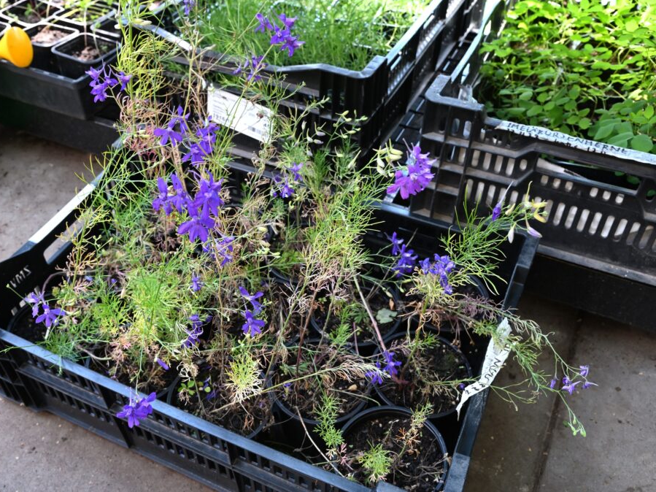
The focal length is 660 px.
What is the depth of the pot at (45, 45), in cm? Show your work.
Edge pixels: (26, 30), (76, 30)
Physical size ≈ 10.4 cm
Size in the image = 76 - 26 = 50 px
Depth = focal length * physical size / size in the image = 660 * 10.4 / 50 = 137.3 cm
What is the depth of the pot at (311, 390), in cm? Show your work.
Edge pixels: (274, 390), (370, 390)
Physical size ≈ 11.7 cm
Size in the image = 370 - 274 = 96 px
Depth = focal length * physical size / size in the image = 660 * 11.7 / 96 = 80.4 cm
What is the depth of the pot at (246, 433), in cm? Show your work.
Edge pixels: (167, 391), (265, 429)
Physical size ≈ 12.5 cm
Size in the image = sqrt((265 - 167)^2 + (429 - 391)^2) = 105 px
Depth = focal length * physical size / size in the image = 660 * 12.5 / 105 = 78.6 cm
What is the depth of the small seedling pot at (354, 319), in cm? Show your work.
Edge pixels: (310, 321), (399, 321)
Physical size ≈ 11.8 cm
Size in the image = 399 - 310 = 89 px
Depth = focal length * physical size / size in the image = 660 * 11.8 / 89 = 87.5 cm
